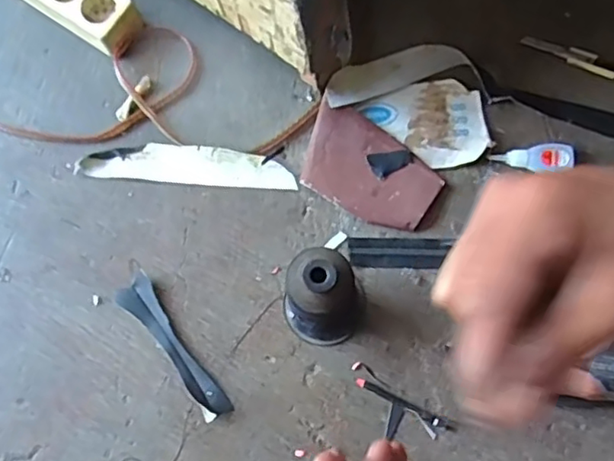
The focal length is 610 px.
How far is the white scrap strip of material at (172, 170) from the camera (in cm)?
64.5
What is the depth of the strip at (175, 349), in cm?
61.0
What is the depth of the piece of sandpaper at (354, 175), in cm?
63.5
